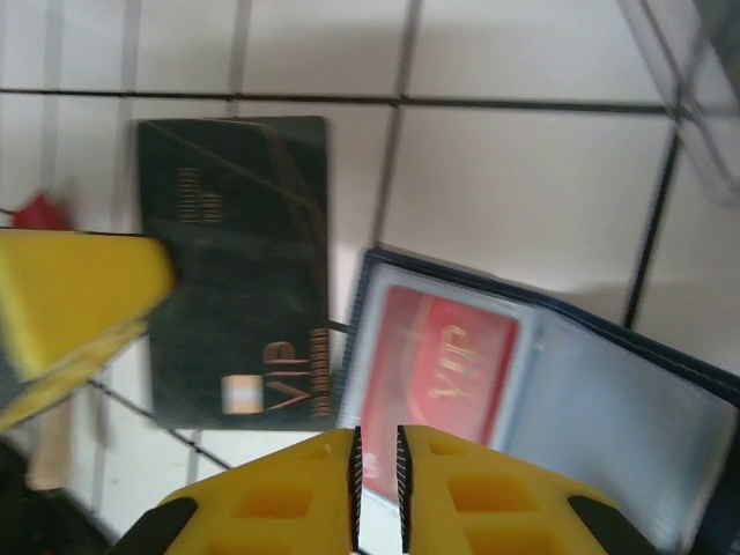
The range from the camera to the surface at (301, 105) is 0.215 metres.
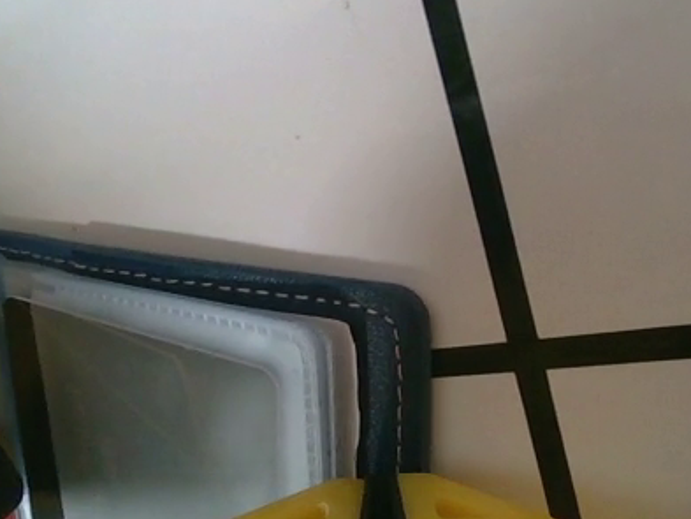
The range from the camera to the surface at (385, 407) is 0.093 metres.
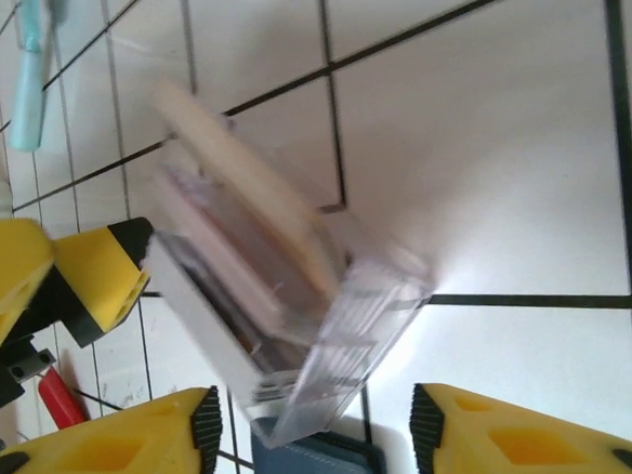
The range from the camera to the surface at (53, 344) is 0.453 metres.
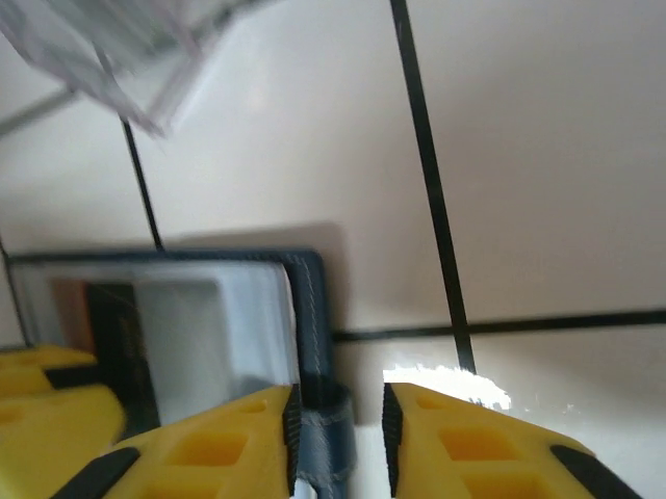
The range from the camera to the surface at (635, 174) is 0.086 metres.
